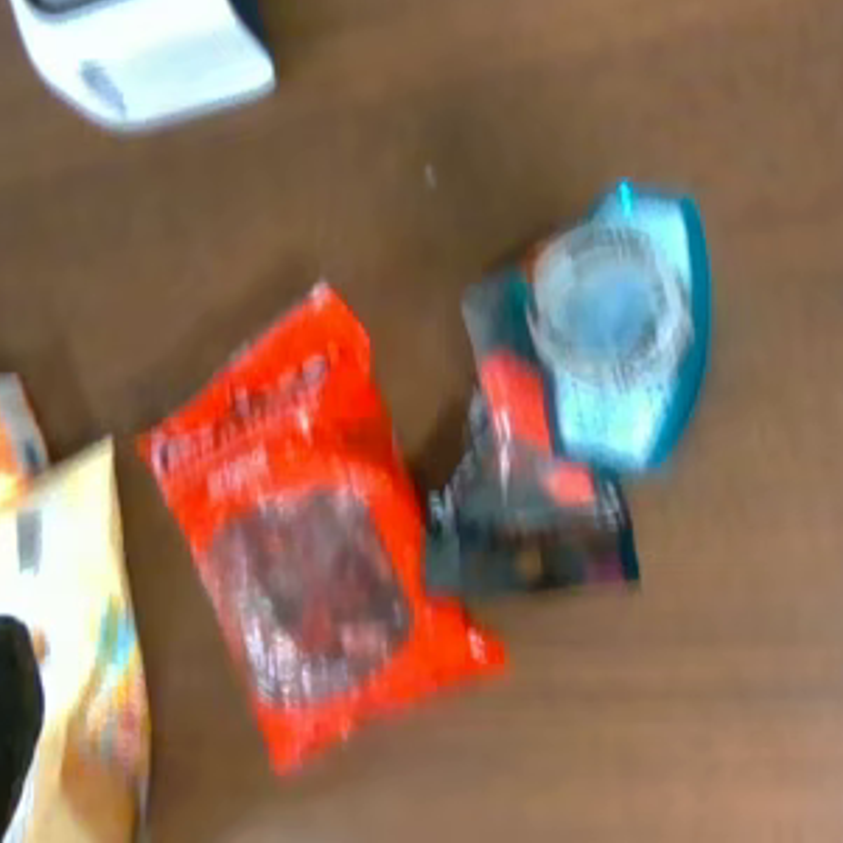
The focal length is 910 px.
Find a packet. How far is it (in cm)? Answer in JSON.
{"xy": [273, 460], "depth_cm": 34.3}
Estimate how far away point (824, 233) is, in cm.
33.8
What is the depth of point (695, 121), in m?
0.355
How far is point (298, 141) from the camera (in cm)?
39.8
